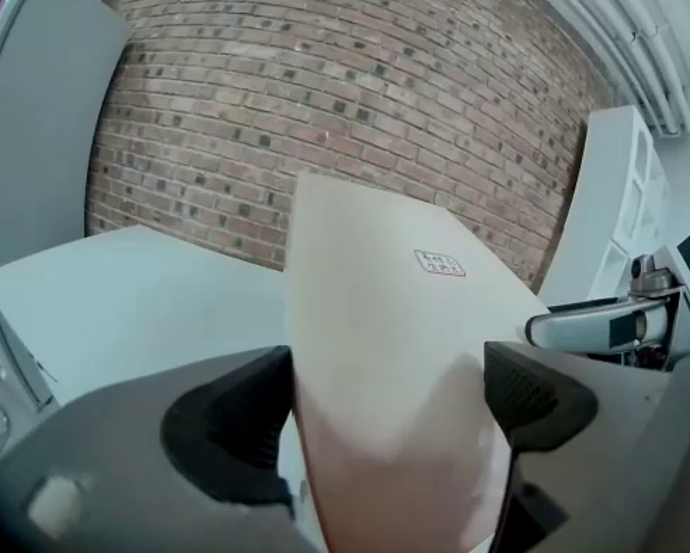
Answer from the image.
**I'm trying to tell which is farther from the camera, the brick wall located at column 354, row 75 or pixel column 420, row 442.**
It would be the brick wall located at column 354, row 75.

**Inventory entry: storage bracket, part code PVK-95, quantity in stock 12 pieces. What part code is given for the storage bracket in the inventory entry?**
The part code for the storage bracket is PVK-95.

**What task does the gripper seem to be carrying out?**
It seems to be holding or moving a pale, flat-sided object with a small printed mark.

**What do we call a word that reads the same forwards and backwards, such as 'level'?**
A palindrome

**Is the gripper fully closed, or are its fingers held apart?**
Open, with its fingers apart

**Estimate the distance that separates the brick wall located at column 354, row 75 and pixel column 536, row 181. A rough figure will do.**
It's about 0.87m.

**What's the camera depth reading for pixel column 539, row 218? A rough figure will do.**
It's about 0.70m away.

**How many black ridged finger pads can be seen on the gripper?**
Two black ridged finger pads can be seen.

